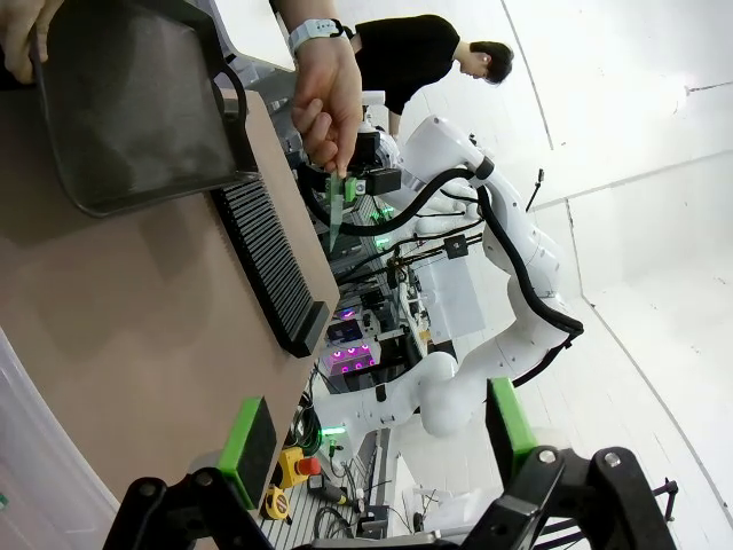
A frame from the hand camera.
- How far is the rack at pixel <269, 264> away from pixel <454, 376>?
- The distance is about 0.51m.
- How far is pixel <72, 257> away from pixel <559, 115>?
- The distance is about 4.35m.
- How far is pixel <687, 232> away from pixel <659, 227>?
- The distance is about 0.47m.
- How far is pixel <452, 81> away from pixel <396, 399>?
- The distance is about 3.58m.
